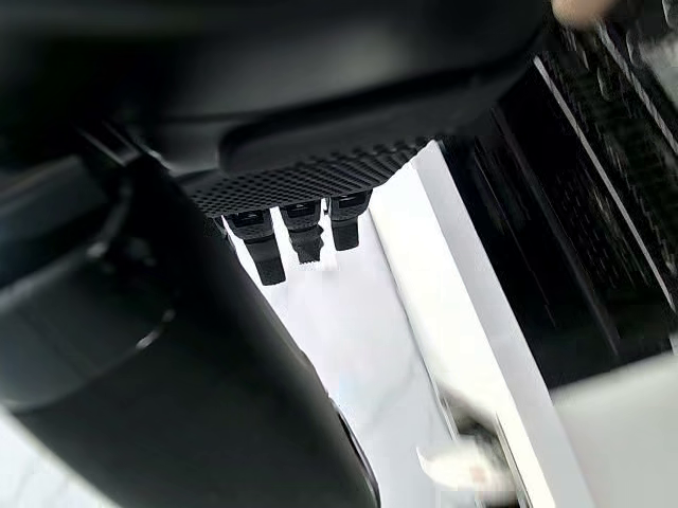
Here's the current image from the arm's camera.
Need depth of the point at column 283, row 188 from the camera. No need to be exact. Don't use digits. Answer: Three inches
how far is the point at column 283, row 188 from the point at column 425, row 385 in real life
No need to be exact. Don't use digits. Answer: Twenty-two inches
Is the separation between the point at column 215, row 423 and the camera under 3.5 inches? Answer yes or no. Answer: Yes
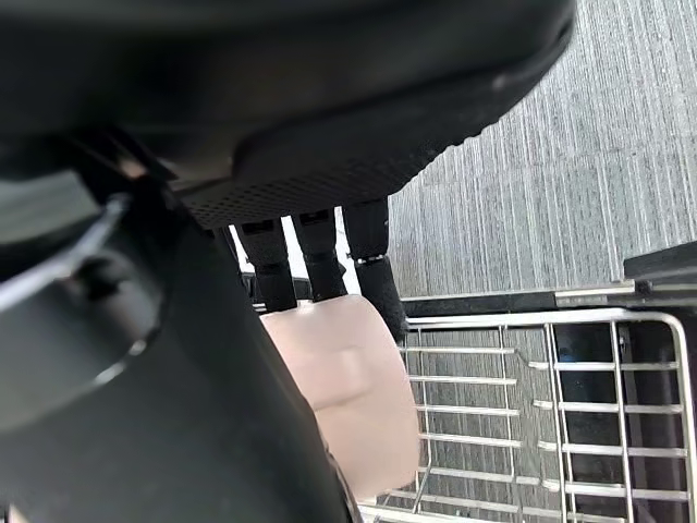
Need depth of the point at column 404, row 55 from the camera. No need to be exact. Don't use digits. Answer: Two inches
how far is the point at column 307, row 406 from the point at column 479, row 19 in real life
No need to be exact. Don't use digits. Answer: Three inches
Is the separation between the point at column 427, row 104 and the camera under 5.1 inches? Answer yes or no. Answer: Yes
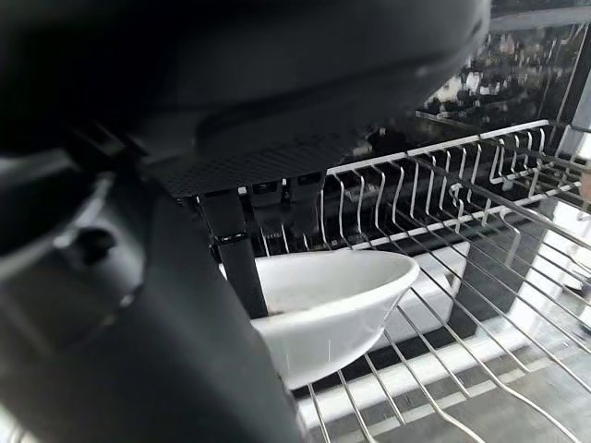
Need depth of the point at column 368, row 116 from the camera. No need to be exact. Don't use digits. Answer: Three inches
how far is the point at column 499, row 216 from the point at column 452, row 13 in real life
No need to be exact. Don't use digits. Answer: Thirteen inches
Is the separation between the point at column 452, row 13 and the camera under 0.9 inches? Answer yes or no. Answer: No
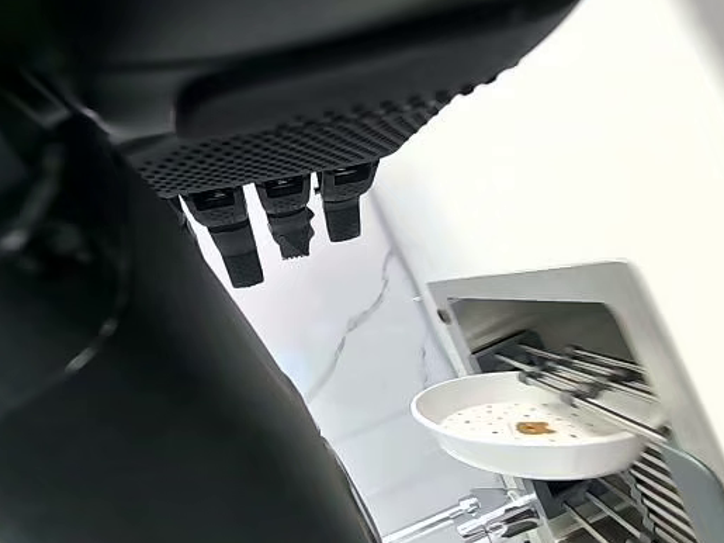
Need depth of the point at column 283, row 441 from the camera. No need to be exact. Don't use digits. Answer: Three inches
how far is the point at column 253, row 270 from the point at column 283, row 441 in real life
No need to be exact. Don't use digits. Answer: Four inches
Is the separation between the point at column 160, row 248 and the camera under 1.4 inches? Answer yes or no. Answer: No
